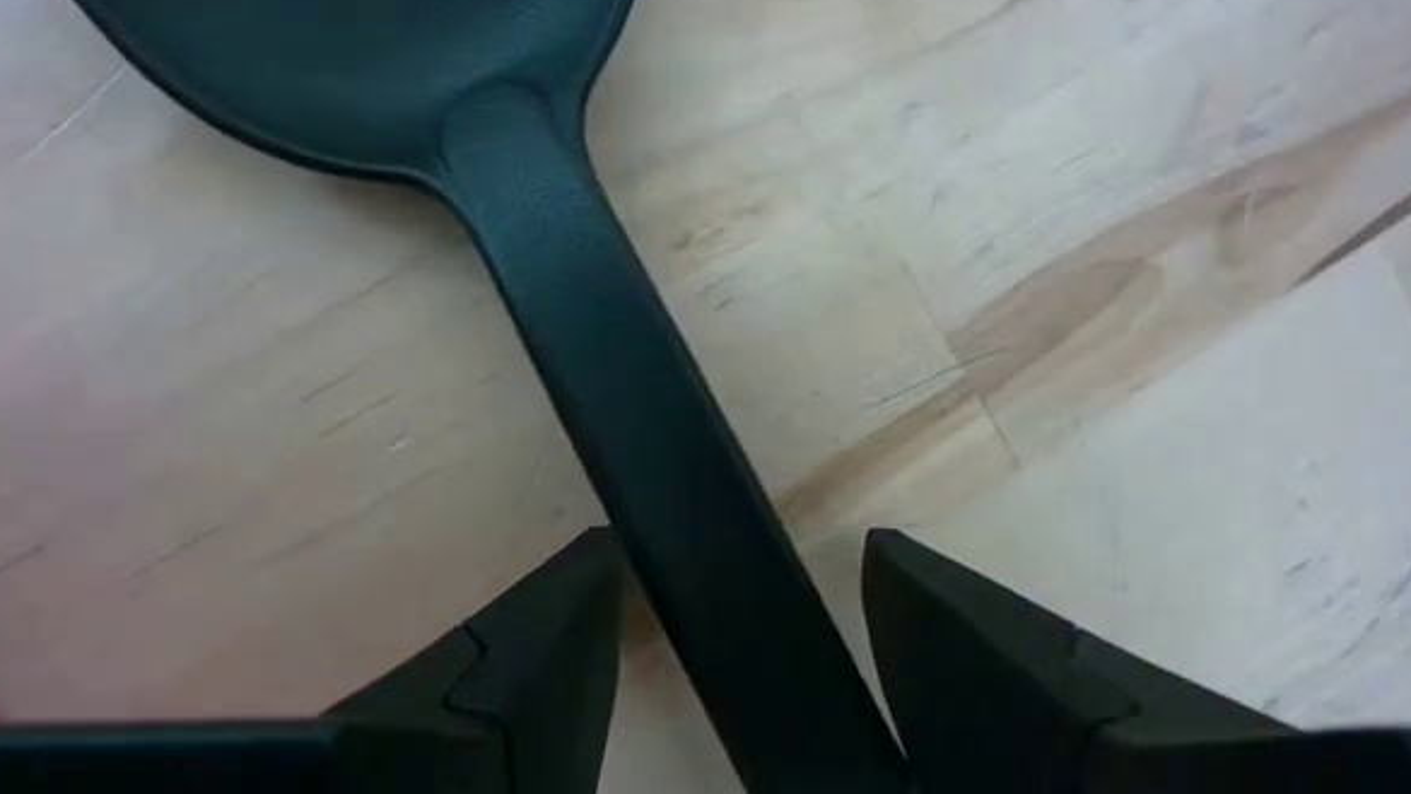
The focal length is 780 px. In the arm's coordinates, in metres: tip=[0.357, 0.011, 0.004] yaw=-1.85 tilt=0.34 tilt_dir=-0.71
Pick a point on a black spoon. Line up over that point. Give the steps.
Black spoon: at (411, 83)
Spot straight below the gripper: (745, 560)
Gap right in the picture: about -0.042 m
Gap up in the picture: about 0.061 m
Picture right, in the arm's axes = (cos(yaw), sin(yaw)) = (cos(-1.85), sin(-1.85)) = (-0.276, -0.961)
Picture up, in the arm's axes = (-sin(yaw), cos(yaw)) = (0.961, -0.276)
Move = gap right * picture right + gap up * picture up = -0.042 * (-0.276, -0.961) + 0.061 * (0.961, -0.276) = (0.070, 0.024) m
Goal = tip + move = (0.357, 0.011) + (0.070, 0.024) = (0.427, 0.035) m
Distance to move = sqrt(0.070^2 + 0.024^2) = 0.074 m
Lined up to begin with (within 0.02 m)? 0.074 >= 0.02, so no
